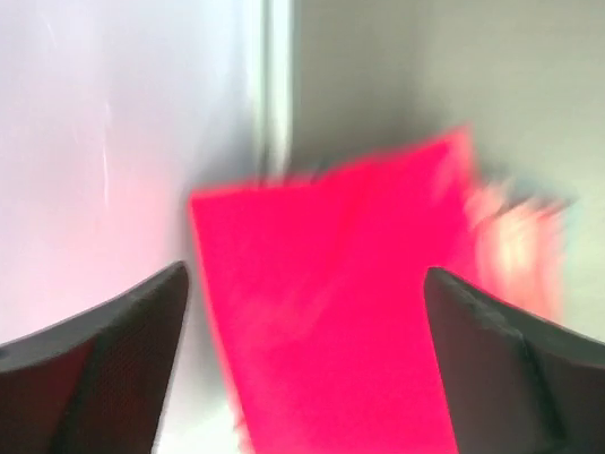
Prompt: Of point column 487, row 368 and point column 225, row 216, which is a longer way from the camera?
Response: Point column 225, row 216.

Prompt: Any idea how far point column 123, row 417 is from point column 589, row 136 in cm?
Response: 38.4 centimetres.

Prompt: Between point column 487, row 368 and point column 301, row 291, how far is it in cm?
Response: 24.5 centimetres.

Prompt: Depth to point column 123, row 417, please. I need it in cm.
Response: 10.1 centimetres.

Prompt: From this vantage point, how far off is point column 589, row 136 in cm?
Response: 34.5 centimetres.

Prompt: Pick the nearer of point column 204, row 391 and point column 527, row 452.
Response: Point column 527, row 452.

